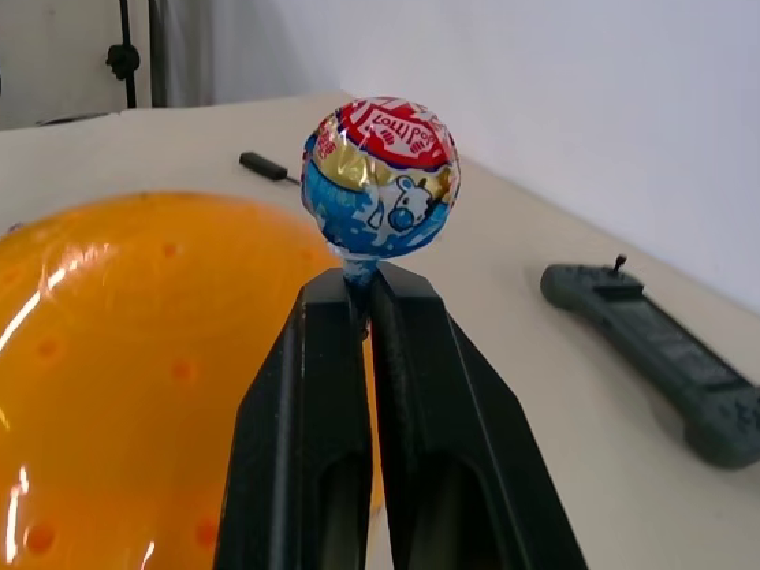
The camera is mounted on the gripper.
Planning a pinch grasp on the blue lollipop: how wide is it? 26mm.
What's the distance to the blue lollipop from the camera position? 79mm.
